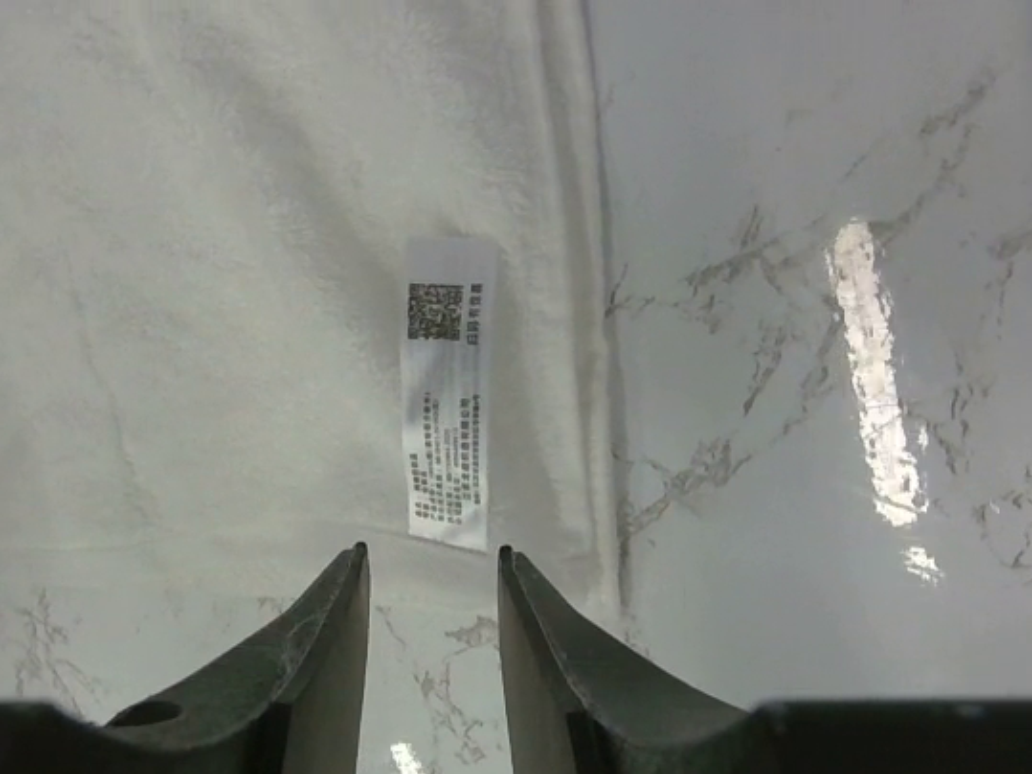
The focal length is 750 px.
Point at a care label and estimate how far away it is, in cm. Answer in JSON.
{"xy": [450, 273], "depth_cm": 19.8}
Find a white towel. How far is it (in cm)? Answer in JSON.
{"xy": [123, 221], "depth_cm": 26.4}
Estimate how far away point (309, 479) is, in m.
0.272
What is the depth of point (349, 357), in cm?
24.8
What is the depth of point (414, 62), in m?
0.208
